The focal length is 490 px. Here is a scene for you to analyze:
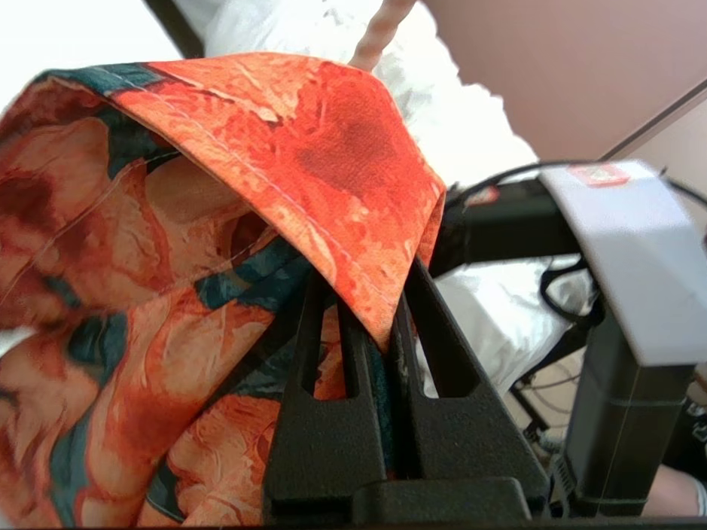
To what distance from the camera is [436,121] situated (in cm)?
118.2

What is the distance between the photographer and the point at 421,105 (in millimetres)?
1202

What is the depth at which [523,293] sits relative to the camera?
1.172m

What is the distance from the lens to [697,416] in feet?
4.399

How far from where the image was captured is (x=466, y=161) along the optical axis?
118.0 centimetres

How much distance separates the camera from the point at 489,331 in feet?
3.672

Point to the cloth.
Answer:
(261, 185)

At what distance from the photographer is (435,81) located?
1.223 metres
